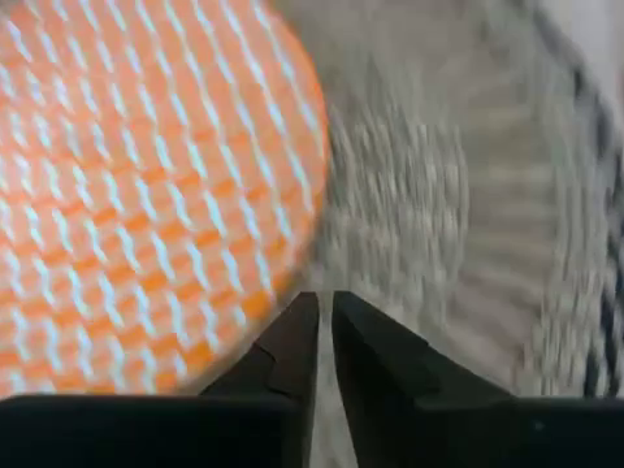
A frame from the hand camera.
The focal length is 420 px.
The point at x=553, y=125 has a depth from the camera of 19.6 centimetres.
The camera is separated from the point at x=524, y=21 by 20.7 centimetres.
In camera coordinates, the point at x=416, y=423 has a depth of 5.7 centimetres.
